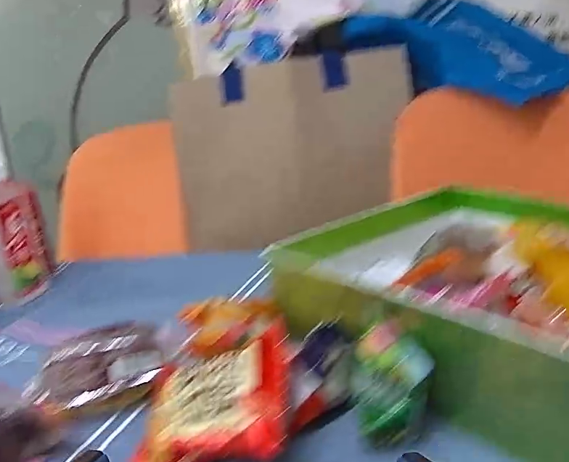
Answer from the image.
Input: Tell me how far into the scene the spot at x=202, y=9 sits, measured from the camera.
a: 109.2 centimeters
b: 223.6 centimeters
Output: a: 109.2 centimeters
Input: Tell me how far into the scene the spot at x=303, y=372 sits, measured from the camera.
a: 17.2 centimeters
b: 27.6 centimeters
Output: b: 27.6 centimeters
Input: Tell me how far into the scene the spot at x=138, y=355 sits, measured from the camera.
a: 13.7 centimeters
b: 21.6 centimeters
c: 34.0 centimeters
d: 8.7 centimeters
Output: c: 34.0 centimeters
